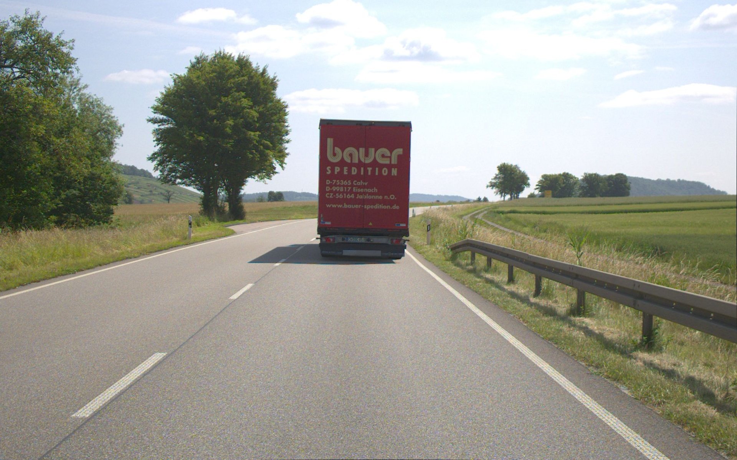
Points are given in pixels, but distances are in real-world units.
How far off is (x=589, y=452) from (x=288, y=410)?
2.53 meters

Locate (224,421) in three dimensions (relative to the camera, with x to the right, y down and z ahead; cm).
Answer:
(-99, 138, 926)

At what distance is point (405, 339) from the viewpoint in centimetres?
1528

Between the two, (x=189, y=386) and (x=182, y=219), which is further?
(x=182, y=219)

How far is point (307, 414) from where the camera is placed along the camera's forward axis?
31.6 ft

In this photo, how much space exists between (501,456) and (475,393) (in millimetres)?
2876

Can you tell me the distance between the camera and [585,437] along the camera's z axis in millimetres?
8915

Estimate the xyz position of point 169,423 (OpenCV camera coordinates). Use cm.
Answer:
(-139, 139, 925)

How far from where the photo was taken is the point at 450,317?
18.2 metres

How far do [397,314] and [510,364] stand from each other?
593cm

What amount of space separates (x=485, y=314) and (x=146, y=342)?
6182mm

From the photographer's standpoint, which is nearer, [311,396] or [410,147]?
[311,396]

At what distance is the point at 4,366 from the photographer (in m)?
12.4

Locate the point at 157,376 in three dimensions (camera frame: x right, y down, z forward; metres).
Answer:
(-1.85, 1.33, 11.67)

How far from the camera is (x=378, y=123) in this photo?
37952mm

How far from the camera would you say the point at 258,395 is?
34.7 ft

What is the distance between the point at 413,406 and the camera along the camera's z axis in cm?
1013

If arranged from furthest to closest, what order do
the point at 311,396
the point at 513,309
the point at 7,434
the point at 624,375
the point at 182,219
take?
the point at 182,219 → the point at 513,309 → the point at 624,375 → the point at 311,396 → the point at 7,434

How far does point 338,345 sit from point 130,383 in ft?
11.9

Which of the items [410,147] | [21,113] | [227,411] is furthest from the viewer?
[21,113]

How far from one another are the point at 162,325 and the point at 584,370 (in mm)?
6261

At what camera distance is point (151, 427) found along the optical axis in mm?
9014

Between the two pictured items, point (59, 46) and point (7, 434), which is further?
point (59, 46)
